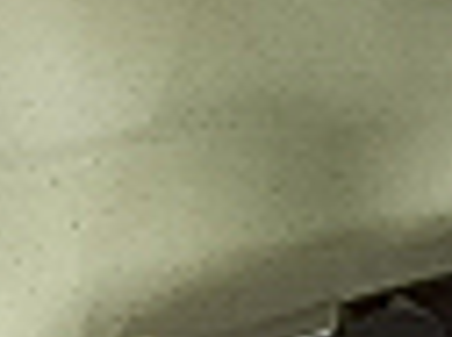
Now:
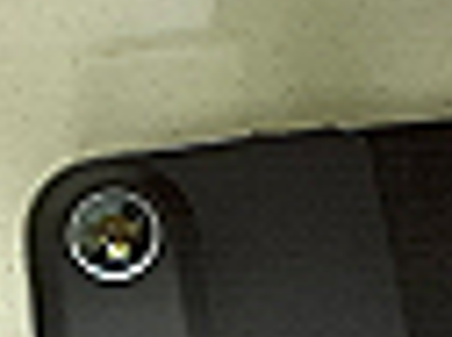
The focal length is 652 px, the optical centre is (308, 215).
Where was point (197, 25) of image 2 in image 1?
[191, 166]
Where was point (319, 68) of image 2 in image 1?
[317, 201]
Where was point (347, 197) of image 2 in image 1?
out of view
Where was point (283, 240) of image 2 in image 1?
out of view
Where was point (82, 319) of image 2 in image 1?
out of view
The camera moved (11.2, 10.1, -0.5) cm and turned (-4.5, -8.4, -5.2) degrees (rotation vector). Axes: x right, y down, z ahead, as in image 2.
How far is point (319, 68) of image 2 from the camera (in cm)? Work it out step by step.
Match in image 1: (317, 201)
Lens distortion: small
With the camera's turn undone = (317, 201) rotated by (4.5, 8.4, 5.2) degrees = (417, 154)
Disparity in x = 417 - 319 = 98 px
Pixels from centre = 417 - 308 = 109 px
Depth = (focal length × move right - pixels from centre × move ahead) / disparity = (652 × 11.2 - 109 × (-0.5)) / 98 = (7302.4 - (-54.5)) / 98 = 7356.9 / 98 = 75.1 cm
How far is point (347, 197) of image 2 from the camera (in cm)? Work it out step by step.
Match in image 1: out of view, so can't triangulate
Depth by eye ≈ 43.0 cm
